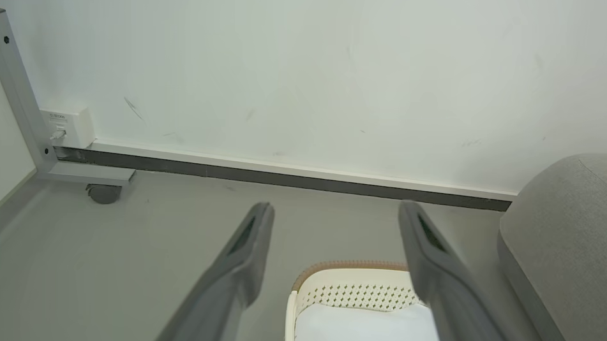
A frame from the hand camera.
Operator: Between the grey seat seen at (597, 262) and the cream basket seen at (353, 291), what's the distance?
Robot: Around 38.5 centimeters.
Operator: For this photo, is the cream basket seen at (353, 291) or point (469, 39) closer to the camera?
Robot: It looks like the cream basket seen at (353, 291) is nearer.
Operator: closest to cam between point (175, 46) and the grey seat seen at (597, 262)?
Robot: Going with the grey seat seen at (597, 262).
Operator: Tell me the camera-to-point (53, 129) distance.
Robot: It's about 73.8 centimeters away.
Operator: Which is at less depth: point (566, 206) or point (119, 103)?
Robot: That would be point (566, 206).
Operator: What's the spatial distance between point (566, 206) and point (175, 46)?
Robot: It's about 81.9 centimeters.
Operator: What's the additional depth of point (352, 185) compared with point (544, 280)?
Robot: I'd say 34.6 centimeters.
